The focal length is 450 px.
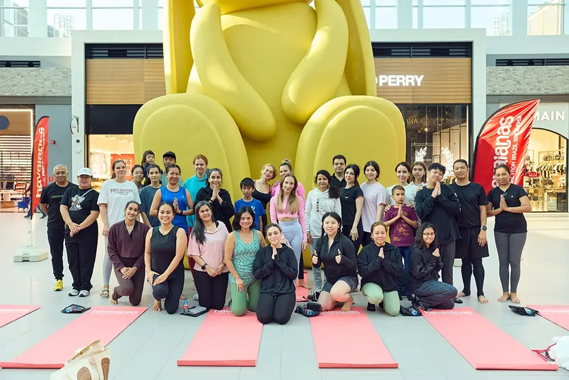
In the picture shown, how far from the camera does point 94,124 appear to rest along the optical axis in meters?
12.6

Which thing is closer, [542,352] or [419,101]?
[542,352]

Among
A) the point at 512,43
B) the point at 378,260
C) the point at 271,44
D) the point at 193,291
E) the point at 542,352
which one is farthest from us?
the point at 512,43

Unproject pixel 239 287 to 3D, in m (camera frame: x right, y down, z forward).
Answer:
(-0.35, 0.77, 3.59)

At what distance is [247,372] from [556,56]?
1334 centimetres

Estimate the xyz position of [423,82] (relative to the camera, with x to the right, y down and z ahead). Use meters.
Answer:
(3.81, -2.93, 12.43)

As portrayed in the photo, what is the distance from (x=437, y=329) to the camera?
329cm

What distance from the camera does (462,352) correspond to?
2.84 metres

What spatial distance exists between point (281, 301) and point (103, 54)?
1125 cm

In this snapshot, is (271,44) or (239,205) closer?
(239,205)

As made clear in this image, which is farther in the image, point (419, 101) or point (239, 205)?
point (419, 101)

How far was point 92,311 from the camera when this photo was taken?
3.74 metres

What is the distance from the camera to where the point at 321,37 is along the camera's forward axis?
524 cm

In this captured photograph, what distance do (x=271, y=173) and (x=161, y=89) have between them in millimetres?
9096

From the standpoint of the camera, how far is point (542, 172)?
13297mm

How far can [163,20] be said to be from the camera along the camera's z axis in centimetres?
585

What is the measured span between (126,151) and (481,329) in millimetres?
11510

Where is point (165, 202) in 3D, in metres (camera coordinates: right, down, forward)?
(-0.98, 0.10, 3.77)

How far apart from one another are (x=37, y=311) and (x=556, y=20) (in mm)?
15187

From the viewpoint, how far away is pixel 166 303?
12.3ft

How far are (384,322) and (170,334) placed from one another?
1.60m

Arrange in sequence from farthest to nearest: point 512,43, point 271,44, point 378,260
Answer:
point 512,43 > point 271,44 > point 378,260

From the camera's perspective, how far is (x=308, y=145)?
4965 mm
